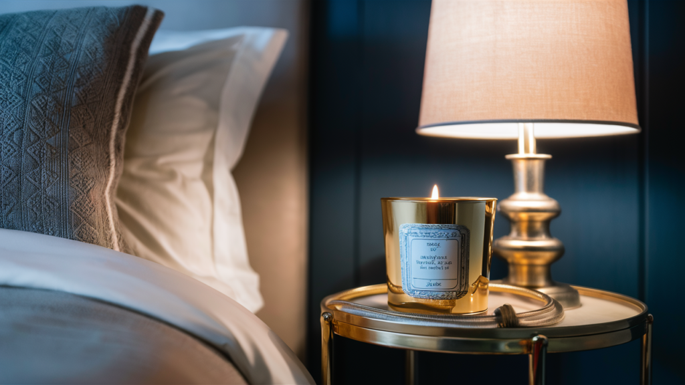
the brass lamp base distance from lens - 70.1 centimeters
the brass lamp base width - 8.2 centimeters
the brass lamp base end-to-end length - 19.5 centimeters
